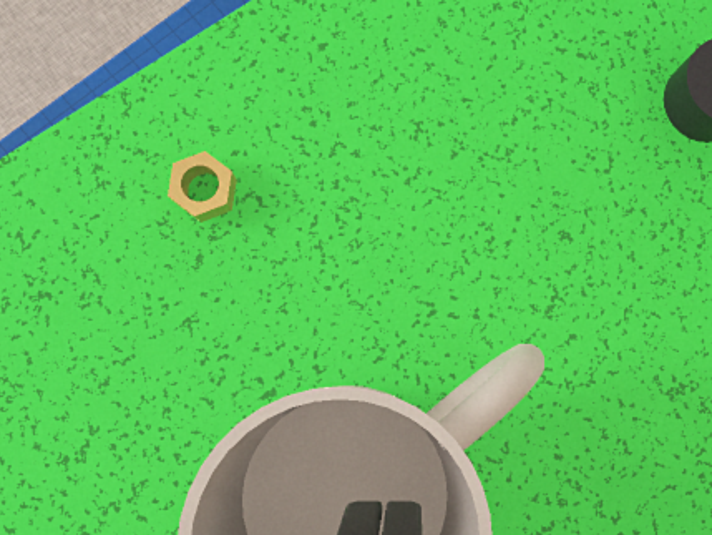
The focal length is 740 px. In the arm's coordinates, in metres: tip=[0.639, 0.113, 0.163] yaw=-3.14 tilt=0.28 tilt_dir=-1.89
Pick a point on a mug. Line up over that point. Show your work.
Mug: at (336, 464)
Where the gripper would land: (376, 456)
Offset right in the image ≈ -0.014 m
Offset up in the image ≈ -0.003 m
Image right, in the arm's axes = (cos(yaw), sin(yaw)) = (cos(-3.14), sin(-3.14)) = (-1.000, -0.002)
Image up, in the arm's axes = (-sin(yaw), cos(yaw)) = (0.002, -1.000)
Move = offset right · image right + offset up · image up = -0.014 · (-1.000, -0.002) + (-0.003) · (0.002, -1.000) = (0.014, 0.003) m
New position = tip + move = (0.639, 0.113) + (0.014, 0.003) = (0.653, 0.116) m
Distance to move = √(0.014² + 0.003²) = 0.014 m
Lined up before moving (within 0.02 m)? 0.014 < 0.02, so yes
